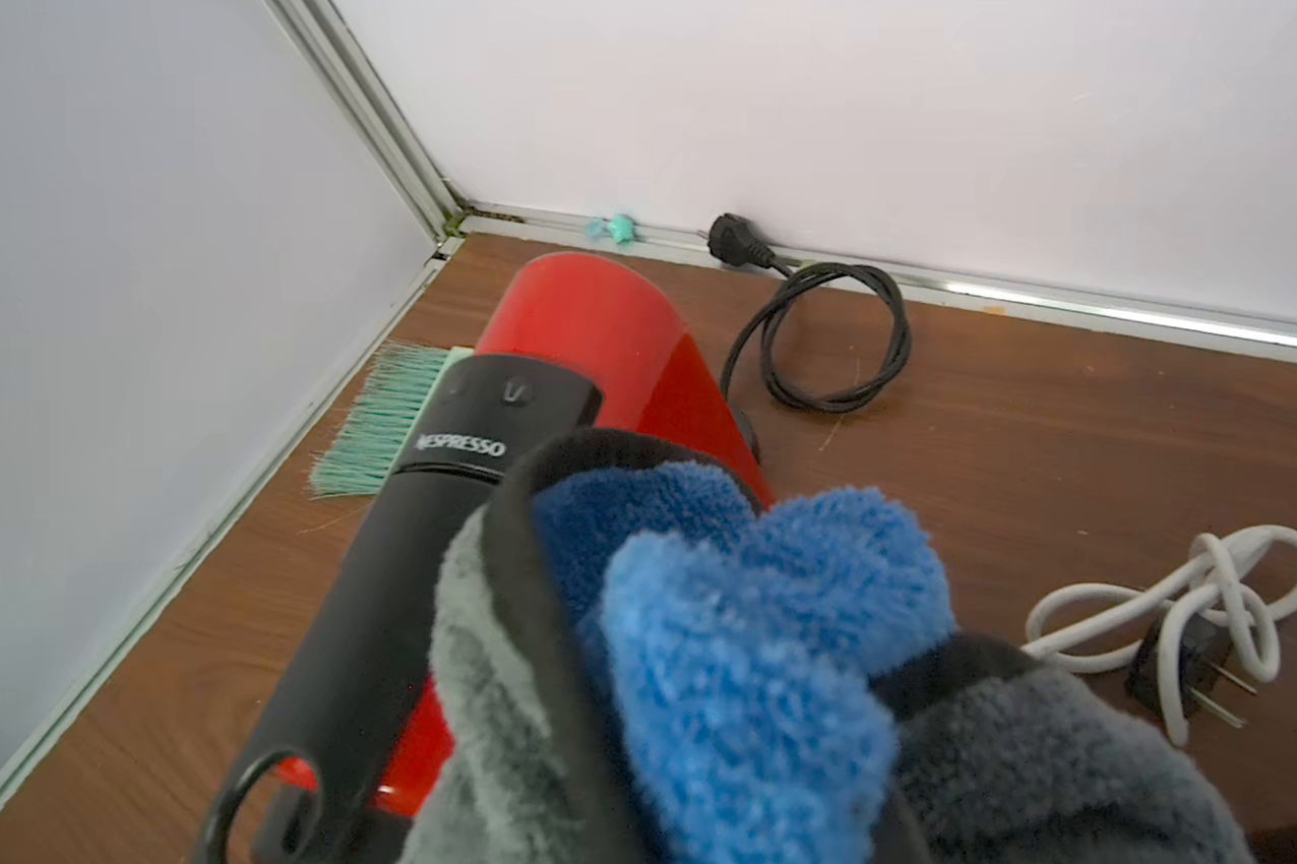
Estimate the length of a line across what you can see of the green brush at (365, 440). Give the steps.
Real size ≈ 13.4 cm
Edge pixels: (328, 496), (429, 346)
Size in pixels = sqrt((429 - 328)^2 + (496 - 346)^2) = 181 px
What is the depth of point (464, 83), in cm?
55.0
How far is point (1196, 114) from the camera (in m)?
0.352
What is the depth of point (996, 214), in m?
0.448
